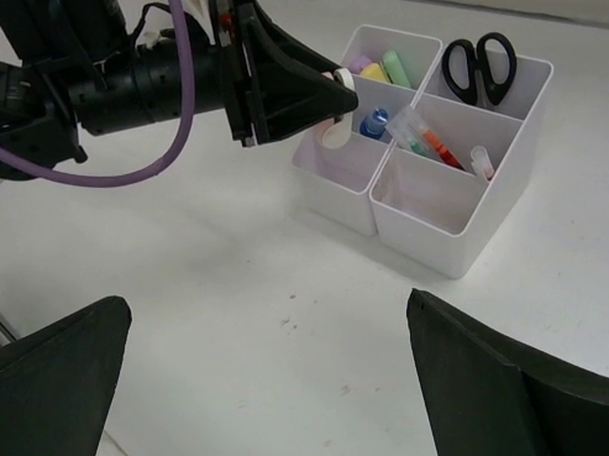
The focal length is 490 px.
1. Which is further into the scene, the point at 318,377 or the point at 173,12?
the point at 318,377
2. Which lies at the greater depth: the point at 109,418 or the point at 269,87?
the point at 109,418
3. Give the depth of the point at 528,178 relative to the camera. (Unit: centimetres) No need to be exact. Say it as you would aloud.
forty-nine centimetres
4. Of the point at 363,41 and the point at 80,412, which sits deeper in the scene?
the point at 363,41
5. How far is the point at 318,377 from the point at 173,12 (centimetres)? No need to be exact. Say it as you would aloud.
thirty-one centimetres
